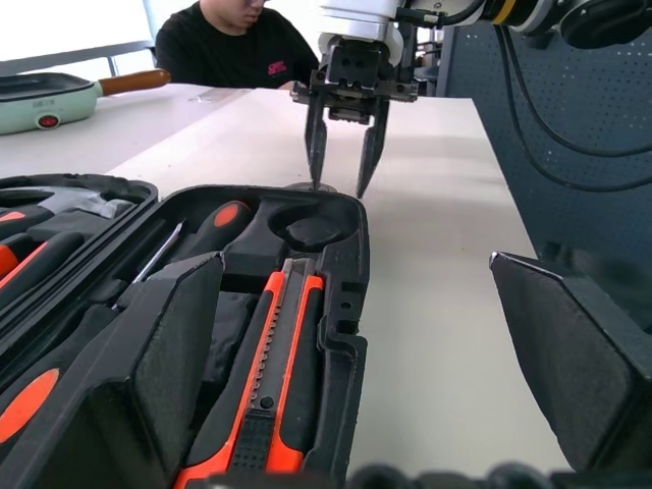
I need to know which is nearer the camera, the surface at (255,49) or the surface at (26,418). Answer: The surface at (26,418)
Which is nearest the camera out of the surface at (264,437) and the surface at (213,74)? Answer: The surface at (264,437)
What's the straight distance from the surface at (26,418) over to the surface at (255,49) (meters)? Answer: 1.040 meters
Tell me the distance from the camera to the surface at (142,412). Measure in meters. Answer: 0.061 meters
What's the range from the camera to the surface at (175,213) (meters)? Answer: 0.276 meters
